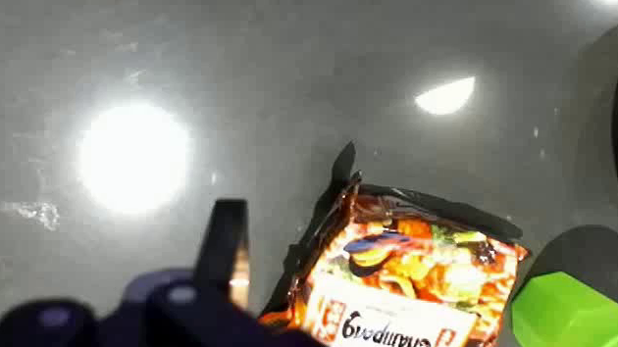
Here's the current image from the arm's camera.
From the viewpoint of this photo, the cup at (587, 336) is 0.472 m away.
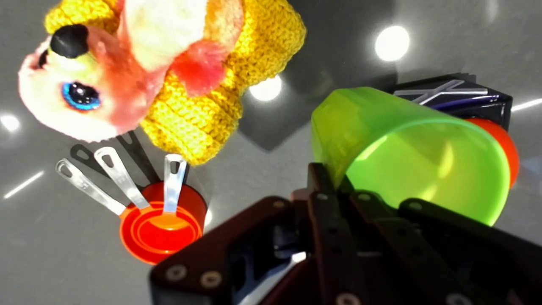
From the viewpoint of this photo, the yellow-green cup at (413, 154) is 0.208 m away.
